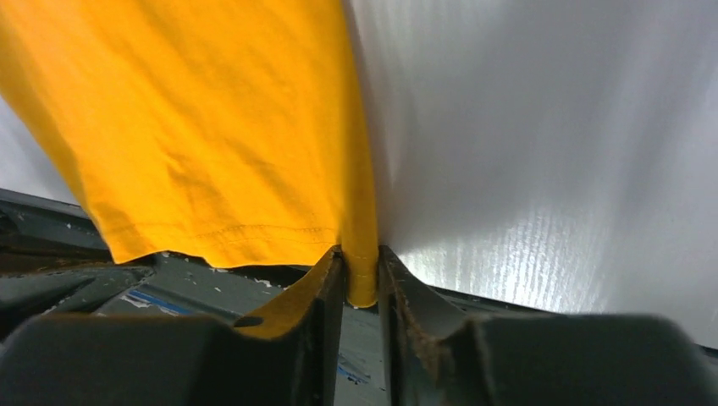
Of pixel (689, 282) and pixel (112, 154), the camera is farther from pixel (112, 154).
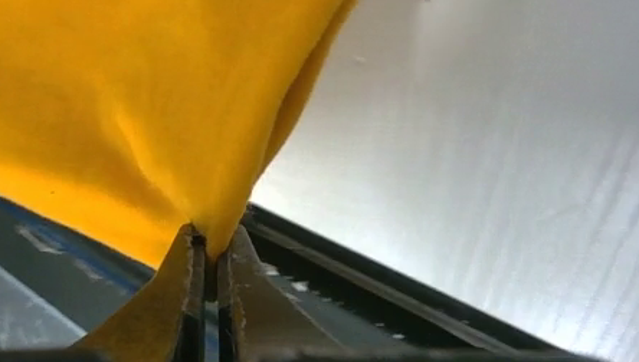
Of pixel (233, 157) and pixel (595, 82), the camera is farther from pixel (595, 82).
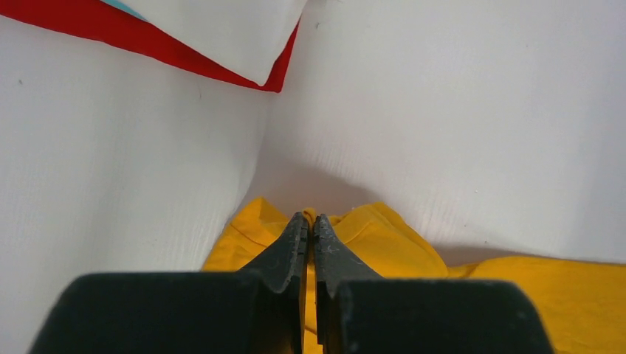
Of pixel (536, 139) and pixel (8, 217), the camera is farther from pixel (536, 139).
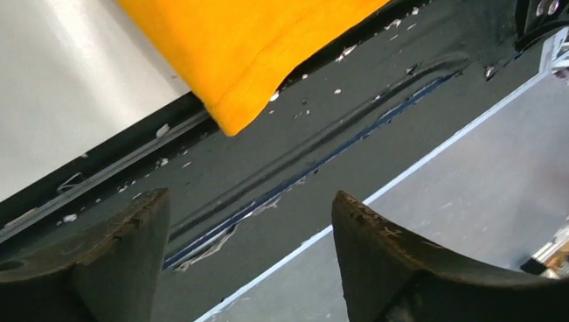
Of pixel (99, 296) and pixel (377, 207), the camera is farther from pixel (377, 207).
